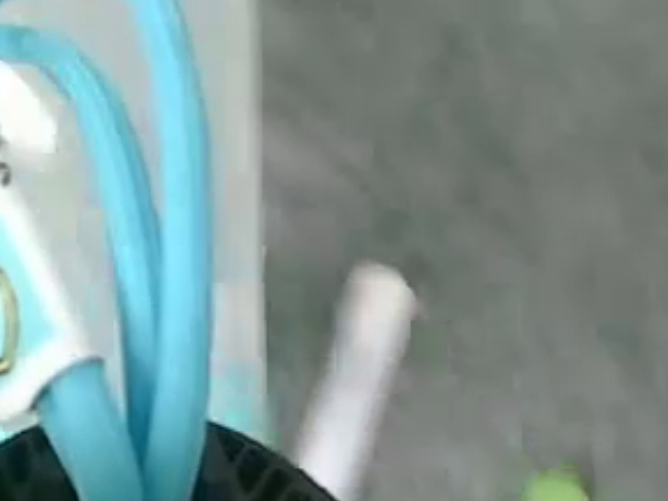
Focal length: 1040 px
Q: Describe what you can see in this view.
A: Thick light blue cables or tubes loop down the left side, in front of a pale panel and beside a white and blue part. A blurry, whitish rod-shaped object points up from the bottom over a plain grey surface. A bit of something green shows at the bottom edge on the right, and a black textured part sits at the lower left.
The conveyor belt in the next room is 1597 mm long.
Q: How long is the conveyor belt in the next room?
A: The conveyor belt in the next room is 1597 mm long.
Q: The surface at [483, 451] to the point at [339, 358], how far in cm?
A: The distance is about 3.6 cm.
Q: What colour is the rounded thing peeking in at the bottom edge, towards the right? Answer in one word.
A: Green
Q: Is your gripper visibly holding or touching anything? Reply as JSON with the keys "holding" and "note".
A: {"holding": null, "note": "no clear grip or contact can be made out in this view"}
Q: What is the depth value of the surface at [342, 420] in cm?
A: 21.2 cm, roughly.
